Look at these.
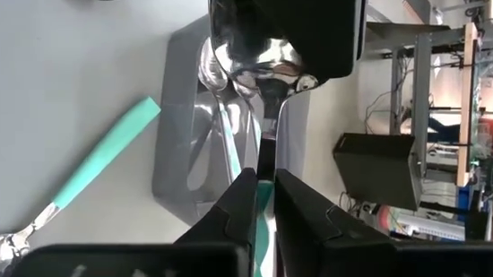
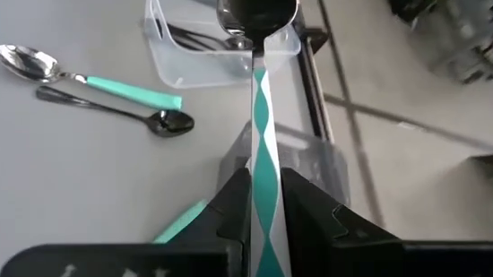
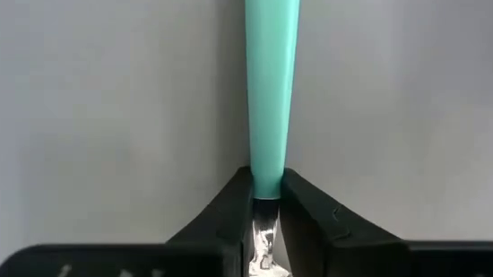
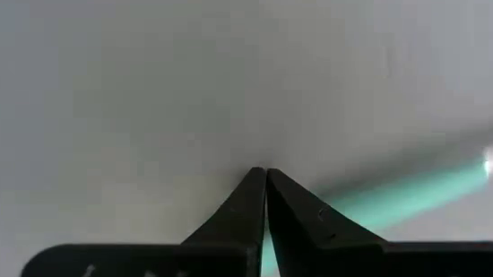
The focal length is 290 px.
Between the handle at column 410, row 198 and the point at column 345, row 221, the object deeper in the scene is the handle at column 410, row 198.
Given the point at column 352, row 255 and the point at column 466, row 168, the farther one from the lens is the point at column 466, row 168.
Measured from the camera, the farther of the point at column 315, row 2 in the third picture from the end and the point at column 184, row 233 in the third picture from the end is the point at column 315, row 2 in the third picture from the end.
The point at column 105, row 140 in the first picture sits 22.9 centimeters from the camera.
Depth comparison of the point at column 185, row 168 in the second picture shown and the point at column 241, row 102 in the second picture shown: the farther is the point at column 241, row 102 in the second picture shown.
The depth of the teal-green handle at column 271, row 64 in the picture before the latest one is 8.4 centimeters.
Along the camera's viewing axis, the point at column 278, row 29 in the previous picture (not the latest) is 8.1 centimeters out.
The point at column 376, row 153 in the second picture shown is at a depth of 189.6 centimeters.
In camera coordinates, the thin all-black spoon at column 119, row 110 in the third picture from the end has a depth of 33.5 centimeters.
